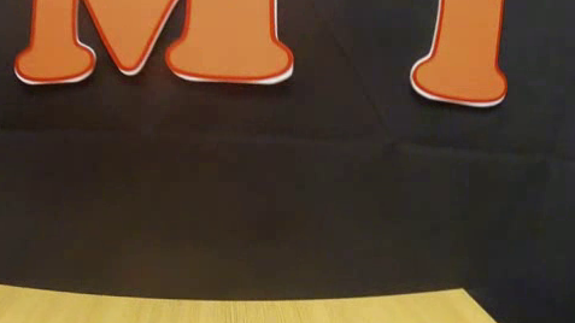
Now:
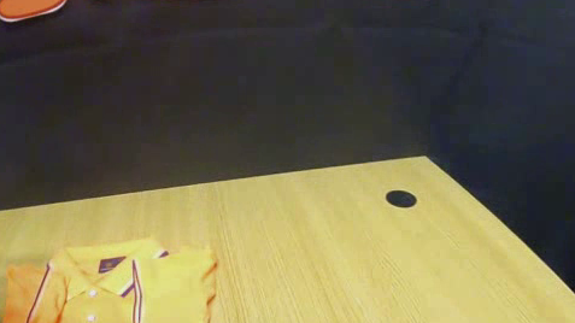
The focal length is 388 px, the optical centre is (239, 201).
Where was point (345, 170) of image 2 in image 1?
[377, 302]
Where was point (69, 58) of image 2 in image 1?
[88, 139]
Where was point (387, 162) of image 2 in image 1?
[423, 295]
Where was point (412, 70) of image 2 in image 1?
[469, 195]
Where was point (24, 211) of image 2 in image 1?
[17, 291]
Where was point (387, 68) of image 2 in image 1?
[442, 192]
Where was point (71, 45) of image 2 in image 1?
[93, 126]
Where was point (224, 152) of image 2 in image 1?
[246, 270]
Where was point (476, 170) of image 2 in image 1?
[514, 301]
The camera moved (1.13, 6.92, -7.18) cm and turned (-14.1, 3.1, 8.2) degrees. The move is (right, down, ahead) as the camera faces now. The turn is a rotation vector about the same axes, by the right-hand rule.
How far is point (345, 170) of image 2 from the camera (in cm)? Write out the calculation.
Match in image 1: (377, 302)
Lens distortion: too large to triangulate
Depth ~ 72.7 cm
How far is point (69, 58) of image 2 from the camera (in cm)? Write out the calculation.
Match in image 1: (88, 139)
Lens distortion: too large to triangulate
Depth ~ 50.7 cm
